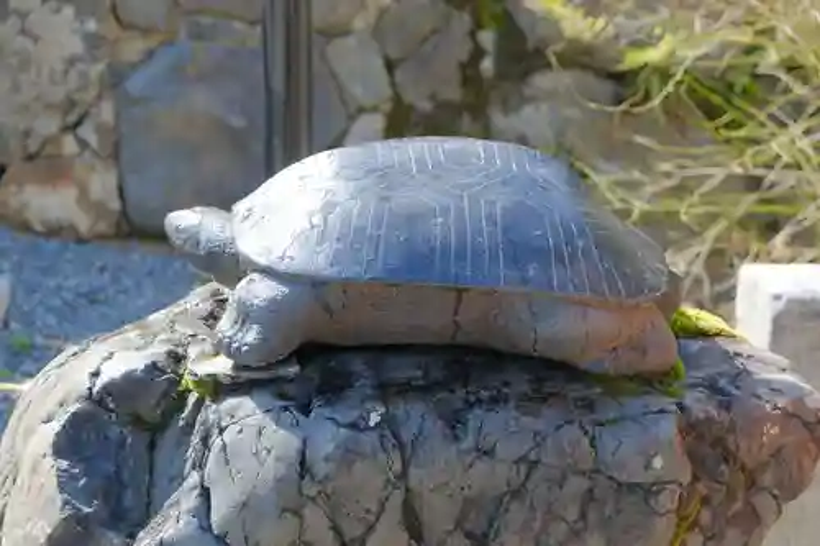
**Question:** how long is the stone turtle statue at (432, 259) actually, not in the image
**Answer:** 0.46 m

